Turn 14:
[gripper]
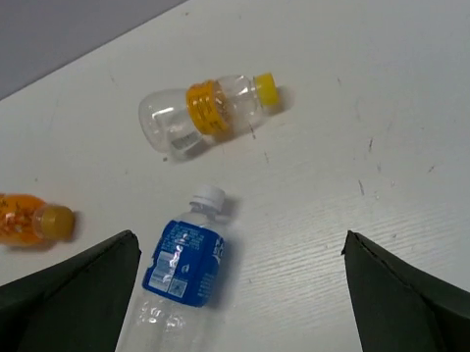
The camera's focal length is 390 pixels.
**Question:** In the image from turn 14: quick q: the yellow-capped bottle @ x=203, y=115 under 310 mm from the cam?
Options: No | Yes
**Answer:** No

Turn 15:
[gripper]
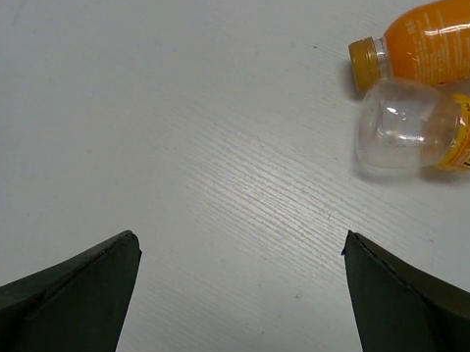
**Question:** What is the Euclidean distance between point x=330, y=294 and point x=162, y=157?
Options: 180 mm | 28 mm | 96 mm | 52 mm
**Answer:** 180 mm

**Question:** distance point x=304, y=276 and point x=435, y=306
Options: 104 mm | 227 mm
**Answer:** 227 mm

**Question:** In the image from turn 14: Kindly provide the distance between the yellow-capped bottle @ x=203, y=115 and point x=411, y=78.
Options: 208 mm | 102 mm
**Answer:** 208 mm

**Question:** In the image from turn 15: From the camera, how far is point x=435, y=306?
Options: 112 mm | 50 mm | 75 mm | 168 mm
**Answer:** 75 mm

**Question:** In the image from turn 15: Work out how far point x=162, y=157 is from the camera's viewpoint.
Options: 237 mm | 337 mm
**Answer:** 337 mm

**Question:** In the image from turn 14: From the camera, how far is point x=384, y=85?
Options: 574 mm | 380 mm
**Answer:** 380 mm

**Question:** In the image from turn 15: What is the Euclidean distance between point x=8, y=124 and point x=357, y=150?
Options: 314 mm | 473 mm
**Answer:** 314 mm

